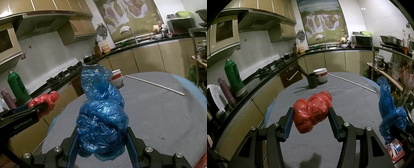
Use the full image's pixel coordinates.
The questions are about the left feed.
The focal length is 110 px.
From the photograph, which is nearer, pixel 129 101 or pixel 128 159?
pixel 128 159

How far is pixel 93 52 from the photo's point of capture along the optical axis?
2344mm

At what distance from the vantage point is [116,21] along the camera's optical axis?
189.6 centimetres

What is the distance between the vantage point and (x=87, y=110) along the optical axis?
11.0 centimetres

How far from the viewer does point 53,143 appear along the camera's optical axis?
392mm

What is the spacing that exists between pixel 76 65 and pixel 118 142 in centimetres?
137.9

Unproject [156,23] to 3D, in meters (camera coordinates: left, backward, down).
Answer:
(-0.986, -1.595, -1.179)

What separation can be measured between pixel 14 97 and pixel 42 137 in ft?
1.578

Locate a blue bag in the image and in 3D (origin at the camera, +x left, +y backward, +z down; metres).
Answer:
(102, 126), at (0.001, -0.099, 0.041)

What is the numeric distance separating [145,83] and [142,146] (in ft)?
1.849

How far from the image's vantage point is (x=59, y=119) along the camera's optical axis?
1.922 ft

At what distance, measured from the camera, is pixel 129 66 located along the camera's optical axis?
1.646 m

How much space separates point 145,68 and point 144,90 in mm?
1138

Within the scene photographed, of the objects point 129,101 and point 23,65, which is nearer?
point 129,101

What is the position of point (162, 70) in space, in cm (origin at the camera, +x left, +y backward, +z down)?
(-87.4, -142.6, -23.5)

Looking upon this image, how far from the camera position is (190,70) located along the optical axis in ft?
3.844

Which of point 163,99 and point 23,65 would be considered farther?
point 23,65

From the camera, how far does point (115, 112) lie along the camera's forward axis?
0.355 ft
